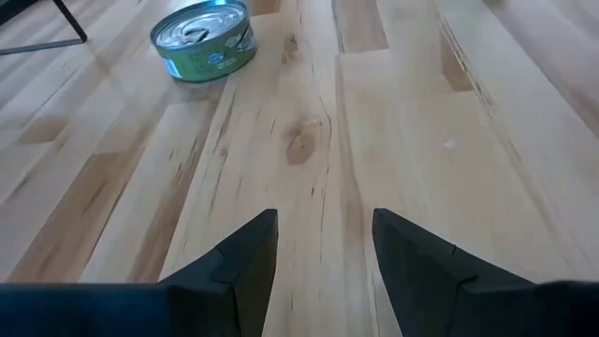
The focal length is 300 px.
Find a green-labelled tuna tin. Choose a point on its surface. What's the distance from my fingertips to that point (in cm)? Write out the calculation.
Where the fingertips would meet: pixel (329, 224), depth: about 11.0 cm
Green-labelled tuna tin: pixel (202, 37), depth: about 23.8 cm
Ahead = object depth - fingertip depth = 23.8 - 11.0 = 12.8 cm
Right of the fingertips: about -8.8 cm
Down from the fingertips: about -12.4 cm
Straight-line distance = sqrt(ahead^2 + right^2 + down^2) = sqrt(12.8^2 + (-8.8)^2 + (-12.4)^2) = 19.9 cm
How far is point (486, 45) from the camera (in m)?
0.221
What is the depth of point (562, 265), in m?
0.118
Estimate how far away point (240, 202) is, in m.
0.165
